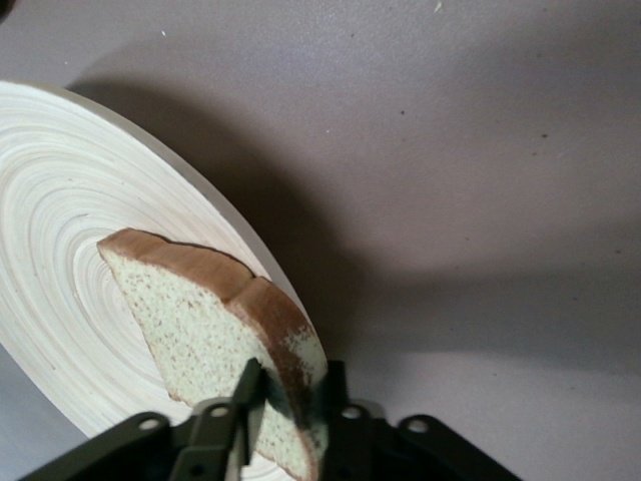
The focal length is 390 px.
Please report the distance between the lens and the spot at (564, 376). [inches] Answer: Maybe 6.3in.
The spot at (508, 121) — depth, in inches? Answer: It's roughly 5.1in from the lens.
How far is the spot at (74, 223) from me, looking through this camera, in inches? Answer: Roughly 8.9in from the viewpoint.
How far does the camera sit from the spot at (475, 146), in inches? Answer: The camera is 5.4in from the spot at (475, 146).
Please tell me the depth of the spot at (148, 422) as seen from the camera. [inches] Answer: 4.3in or so.
